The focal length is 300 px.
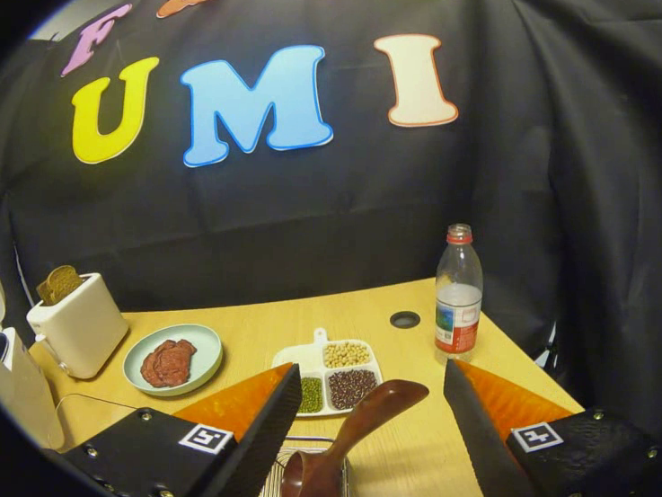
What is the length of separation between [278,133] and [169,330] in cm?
51.1

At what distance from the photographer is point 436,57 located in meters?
0.503

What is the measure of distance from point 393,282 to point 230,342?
395mm

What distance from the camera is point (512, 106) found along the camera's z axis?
0.489 m

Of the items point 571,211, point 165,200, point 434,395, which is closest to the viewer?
point 434,395

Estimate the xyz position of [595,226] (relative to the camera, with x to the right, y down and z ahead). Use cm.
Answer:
(53.5, -5.2, 40.0)

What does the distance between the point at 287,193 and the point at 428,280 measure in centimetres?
37.8

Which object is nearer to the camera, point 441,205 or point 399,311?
point 399,311

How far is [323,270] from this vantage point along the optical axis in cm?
64.8

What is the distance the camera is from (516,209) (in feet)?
1.801

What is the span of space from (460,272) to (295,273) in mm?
418

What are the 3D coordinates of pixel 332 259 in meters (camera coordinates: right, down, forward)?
(0.004, 0.027, 0.641)

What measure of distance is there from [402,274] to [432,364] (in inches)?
12.68

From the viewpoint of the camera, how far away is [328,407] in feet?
0.975

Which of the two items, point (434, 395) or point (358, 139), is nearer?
point (434, 395)

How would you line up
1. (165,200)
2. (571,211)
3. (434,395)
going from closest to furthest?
(434,395)
(571,211)
(165,200)

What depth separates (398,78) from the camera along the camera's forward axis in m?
0.524

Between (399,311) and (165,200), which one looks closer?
(399,311)

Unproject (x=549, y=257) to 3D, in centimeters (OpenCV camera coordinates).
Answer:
(50.7, 2.6, 53.1)

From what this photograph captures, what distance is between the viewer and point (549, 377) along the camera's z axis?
0.257m

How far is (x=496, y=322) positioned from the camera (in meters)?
0.622

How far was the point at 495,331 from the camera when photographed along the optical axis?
15.09 inches

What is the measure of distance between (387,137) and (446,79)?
0.231 m
